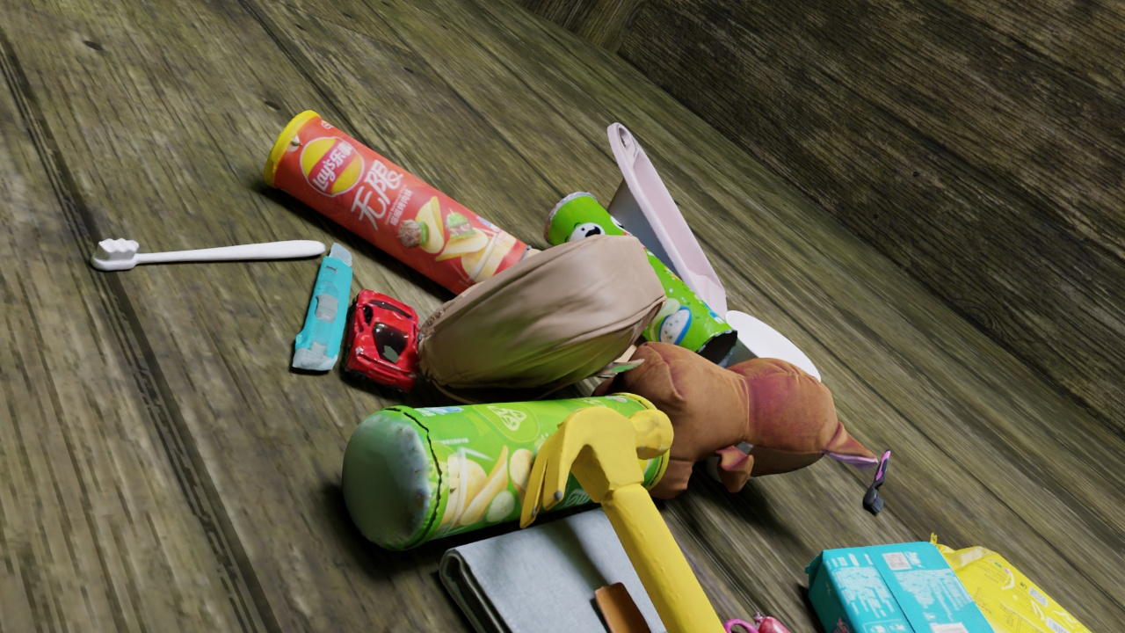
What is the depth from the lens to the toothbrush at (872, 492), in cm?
86.4
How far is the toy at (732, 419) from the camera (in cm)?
63.0
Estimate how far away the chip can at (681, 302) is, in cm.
82.6
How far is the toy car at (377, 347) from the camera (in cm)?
54.9
